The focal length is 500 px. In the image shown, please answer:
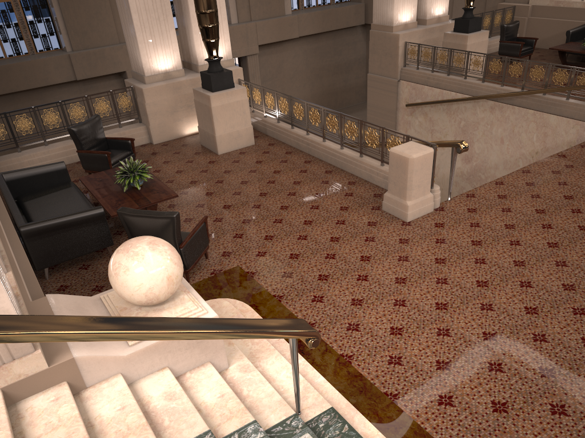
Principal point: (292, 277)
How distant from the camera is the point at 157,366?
341 centimetres

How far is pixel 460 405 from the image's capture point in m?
3.72

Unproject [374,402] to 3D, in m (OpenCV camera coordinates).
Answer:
(0.62, 0.95, 3.80)

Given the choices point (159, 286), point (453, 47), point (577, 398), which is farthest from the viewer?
point (453, 47)

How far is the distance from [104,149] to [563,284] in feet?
22.1

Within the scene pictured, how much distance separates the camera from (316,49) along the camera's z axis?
18346 millimetres

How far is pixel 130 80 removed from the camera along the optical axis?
9.11 m

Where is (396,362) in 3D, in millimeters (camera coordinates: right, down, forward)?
(856, 705, 4131)

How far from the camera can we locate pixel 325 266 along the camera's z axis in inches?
212

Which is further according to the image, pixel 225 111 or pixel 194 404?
pixel 225 111

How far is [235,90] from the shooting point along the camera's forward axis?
807 cm

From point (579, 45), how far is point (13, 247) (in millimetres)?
12119

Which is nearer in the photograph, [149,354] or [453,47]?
[149,354]

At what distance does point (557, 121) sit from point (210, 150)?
607 centimetres

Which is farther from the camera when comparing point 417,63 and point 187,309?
point 417,63

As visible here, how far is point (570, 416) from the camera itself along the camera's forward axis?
3.58 metres

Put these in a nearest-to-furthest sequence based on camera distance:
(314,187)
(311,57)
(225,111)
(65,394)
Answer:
(65,394) → (314,187) → (225,111) → (311,57)

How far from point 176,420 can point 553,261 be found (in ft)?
13.5

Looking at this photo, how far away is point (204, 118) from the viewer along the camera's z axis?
8.37m

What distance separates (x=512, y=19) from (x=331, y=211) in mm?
10683

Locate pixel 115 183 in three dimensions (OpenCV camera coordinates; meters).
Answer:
(-2.30, -1.21, 6.54)

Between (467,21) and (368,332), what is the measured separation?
884 cm

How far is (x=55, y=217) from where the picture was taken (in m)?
5.27
